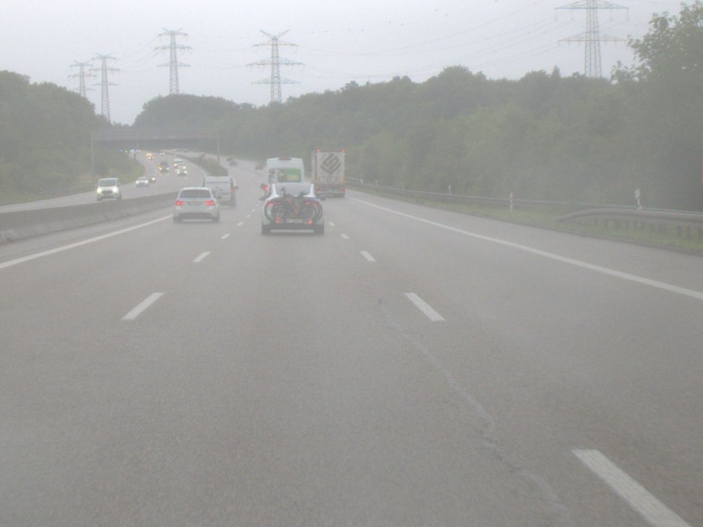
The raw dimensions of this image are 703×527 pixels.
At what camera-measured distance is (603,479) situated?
1104cm

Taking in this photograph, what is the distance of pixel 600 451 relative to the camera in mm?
12158

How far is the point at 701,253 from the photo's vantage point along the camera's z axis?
4618 centimetres

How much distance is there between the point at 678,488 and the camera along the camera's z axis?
1070cm

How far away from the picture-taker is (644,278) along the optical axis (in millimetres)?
34445

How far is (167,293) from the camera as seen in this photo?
29563mm

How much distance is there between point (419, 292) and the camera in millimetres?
29871
